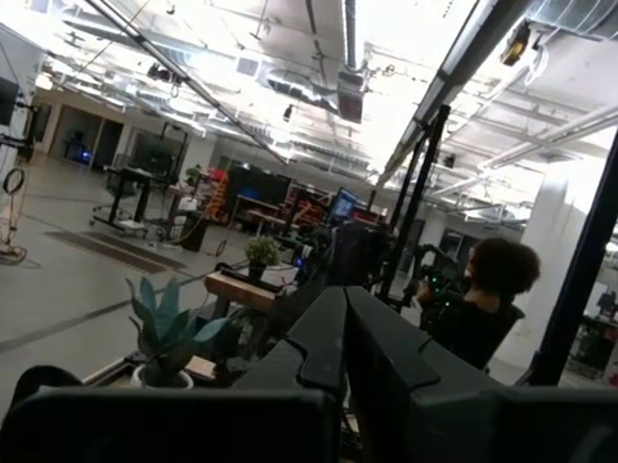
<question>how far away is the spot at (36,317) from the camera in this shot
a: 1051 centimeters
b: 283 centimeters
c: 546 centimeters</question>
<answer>b</answer>
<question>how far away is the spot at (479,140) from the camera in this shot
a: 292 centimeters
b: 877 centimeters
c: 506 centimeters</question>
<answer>c</answer>
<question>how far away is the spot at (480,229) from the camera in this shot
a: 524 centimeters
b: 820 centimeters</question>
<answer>a</answer>
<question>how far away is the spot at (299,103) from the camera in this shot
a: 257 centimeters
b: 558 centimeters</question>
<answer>b</answer>
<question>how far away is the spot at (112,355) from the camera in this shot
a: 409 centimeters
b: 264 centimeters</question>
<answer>b</answer>
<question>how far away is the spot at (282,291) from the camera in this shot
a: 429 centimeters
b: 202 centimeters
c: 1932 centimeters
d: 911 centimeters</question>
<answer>b</answer>
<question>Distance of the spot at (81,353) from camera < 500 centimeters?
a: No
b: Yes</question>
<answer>b</answer>
